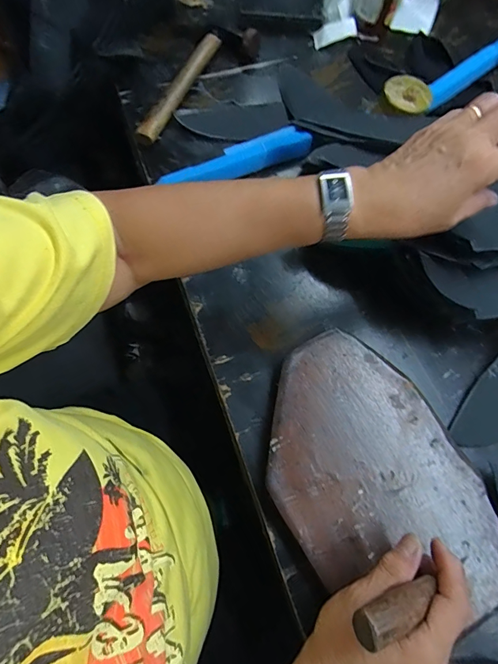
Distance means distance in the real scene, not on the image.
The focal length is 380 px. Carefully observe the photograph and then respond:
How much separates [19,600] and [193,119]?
1.742 feet

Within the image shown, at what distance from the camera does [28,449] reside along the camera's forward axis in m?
0.20

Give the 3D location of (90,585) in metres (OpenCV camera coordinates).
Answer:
(-0.085, 0.136, 0.205)

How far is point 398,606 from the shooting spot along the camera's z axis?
24.8 centimetres

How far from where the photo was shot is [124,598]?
0.23m

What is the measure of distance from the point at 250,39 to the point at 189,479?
59.6 cm

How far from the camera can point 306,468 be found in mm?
349

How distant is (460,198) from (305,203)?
0.366 ft

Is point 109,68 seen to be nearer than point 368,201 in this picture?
No

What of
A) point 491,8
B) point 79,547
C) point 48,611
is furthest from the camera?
point 491,8

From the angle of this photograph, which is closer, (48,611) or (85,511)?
(48,611)

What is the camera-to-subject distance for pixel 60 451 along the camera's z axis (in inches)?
8.74

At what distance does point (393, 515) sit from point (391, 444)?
0.06 metres

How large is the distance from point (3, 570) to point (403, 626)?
0.23 metres

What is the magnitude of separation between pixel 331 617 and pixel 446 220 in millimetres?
308

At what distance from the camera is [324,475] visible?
0.35 metres

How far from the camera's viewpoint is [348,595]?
27.8cm

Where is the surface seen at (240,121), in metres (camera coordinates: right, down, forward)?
(-0.011, -0.286, 0.518)

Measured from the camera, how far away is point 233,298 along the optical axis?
429 mm

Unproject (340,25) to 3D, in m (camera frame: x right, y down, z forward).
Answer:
(0.135, -0.453, 0.564)

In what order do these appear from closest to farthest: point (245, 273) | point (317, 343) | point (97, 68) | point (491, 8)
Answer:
point (317, 343)
point (245, 273)
point (97, 68)
point (491, 8)

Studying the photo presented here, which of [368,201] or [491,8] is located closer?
[368,201]

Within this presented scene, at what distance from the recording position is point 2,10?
612 millimetres
